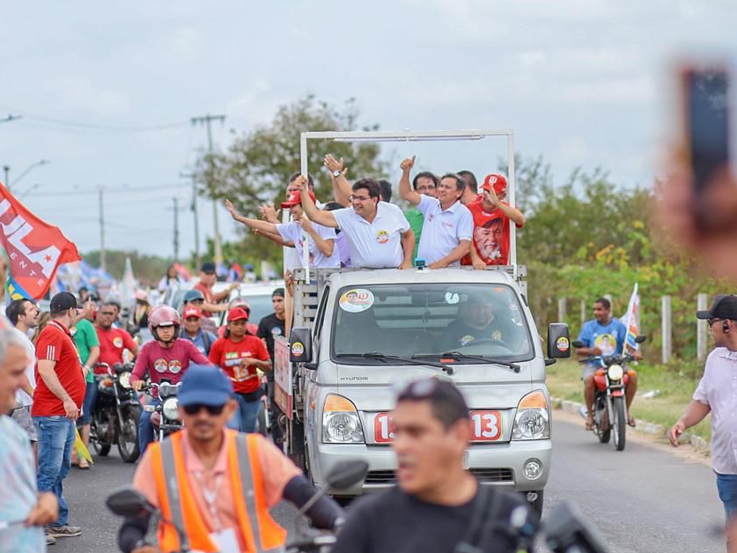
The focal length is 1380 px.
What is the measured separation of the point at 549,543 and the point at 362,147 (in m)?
47.3

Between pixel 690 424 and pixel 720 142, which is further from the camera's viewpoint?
pixel 690 424

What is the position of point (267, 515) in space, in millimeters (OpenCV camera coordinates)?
(-396, 934, 5370)

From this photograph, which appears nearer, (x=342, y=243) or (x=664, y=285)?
(x=342, y=243)

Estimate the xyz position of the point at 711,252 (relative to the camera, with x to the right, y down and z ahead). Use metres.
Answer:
(0.78, -0.06, 3.14)

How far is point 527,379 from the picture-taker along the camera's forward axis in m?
10.7

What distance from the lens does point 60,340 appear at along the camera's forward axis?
35.7 feet

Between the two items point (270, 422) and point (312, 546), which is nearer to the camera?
point (312, 546)

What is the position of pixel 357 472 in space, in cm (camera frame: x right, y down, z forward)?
(-4, 72, 509)

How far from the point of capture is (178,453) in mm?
5286

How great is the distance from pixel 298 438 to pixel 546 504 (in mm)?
2341

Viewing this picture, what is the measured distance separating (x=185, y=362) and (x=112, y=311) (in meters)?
3.55

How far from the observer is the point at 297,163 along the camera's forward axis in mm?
51514

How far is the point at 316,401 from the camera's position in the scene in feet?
34.9

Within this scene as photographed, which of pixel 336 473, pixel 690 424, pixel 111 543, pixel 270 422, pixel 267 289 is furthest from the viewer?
pixel 267 289

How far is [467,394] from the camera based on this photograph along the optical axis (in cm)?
1043

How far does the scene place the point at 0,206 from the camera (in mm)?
13606

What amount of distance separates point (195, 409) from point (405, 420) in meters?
1.06

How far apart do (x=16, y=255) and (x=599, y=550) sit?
9.68m

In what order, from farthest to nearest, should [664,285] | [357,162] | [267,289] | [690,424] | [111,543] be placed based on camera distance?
1. [357,162]
2. [664,285]
3. [267,289]
4. [111,543]
5. [690,424]

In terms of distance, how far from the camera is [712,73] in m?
2.77

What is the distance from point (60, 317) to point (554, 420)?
11582 mm

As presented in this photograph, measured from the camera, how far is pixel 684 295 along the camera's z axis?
95.4ft
